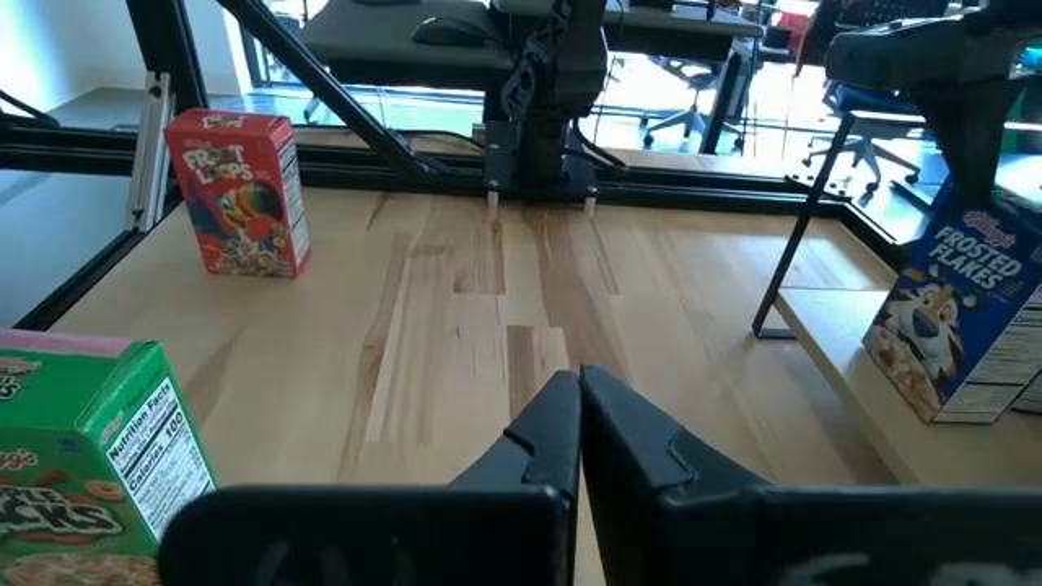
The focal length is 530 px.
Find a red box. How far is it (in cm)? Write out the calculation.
Pixel: (233, 147)
Opposite edges: (226, 113), (250, 274)
Size in the image = sqrt((250 - 226)**2 + (274 - 113)**2) = 163 px
Physical size ~ 12.4 cm
Depth = focal length * physical size / size in the image = 530 * 12.4 / 163 = 40.3 cm
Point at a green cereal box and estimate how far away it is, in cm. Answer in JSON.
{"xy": [103, 461], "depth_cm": 17.0}
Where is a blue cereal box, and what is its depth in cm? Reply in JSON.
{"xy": [953, 339], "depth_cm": 29.2}
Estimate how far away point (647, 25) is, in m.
0.874
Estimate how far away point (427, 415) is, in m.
0.331
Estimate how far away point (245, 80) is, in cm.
318.1
